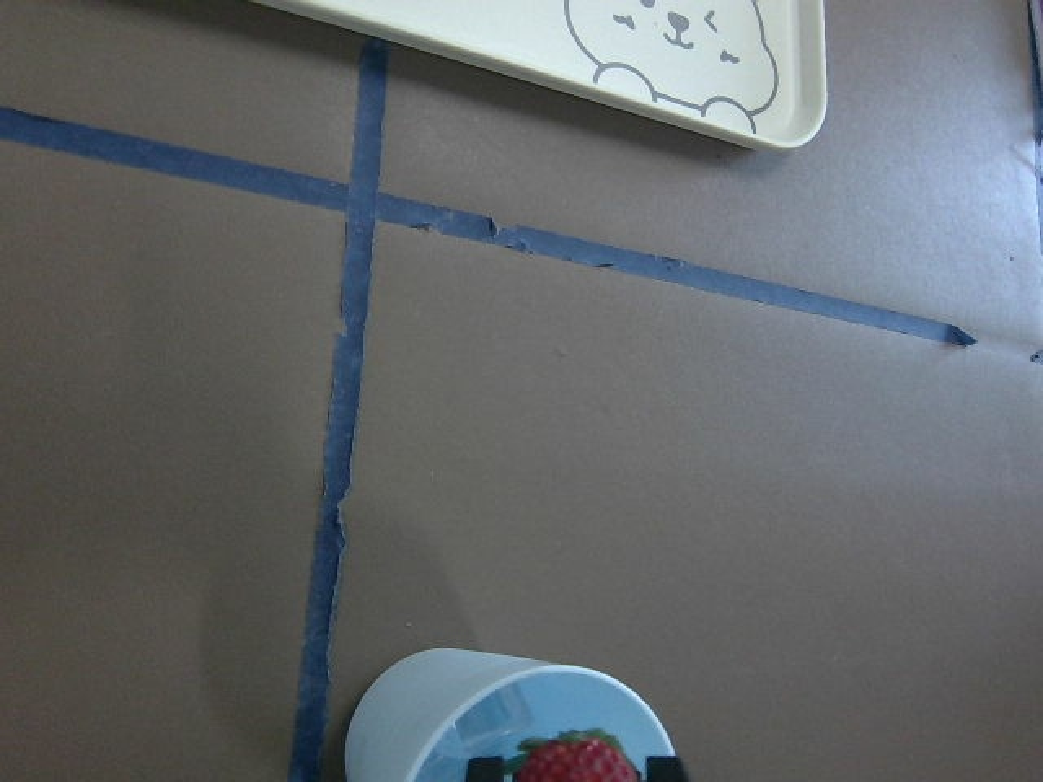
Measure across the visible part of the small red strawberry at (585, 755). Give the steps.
Physical span ≈ 2.4 cm
Opposite edges: (517, 755), (624, 755)
Span in the image = 624 - 517 = 107 px
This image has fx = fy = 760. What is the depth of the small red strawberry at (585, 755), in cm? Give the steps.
Depth = focal length × physical span / span in the image = 760 × 2.4 / 107 = 17.0 cm
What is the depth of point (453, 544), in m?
0.257
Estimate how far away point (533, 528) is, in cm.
27.1
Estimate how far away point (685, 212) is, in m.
0.319
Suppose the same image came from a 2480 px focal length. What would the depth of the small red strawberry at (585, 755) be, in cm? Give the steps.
Depth = focal length × physical span / span in the image = 2480 × 2.4 / 107 = 55.6 cm
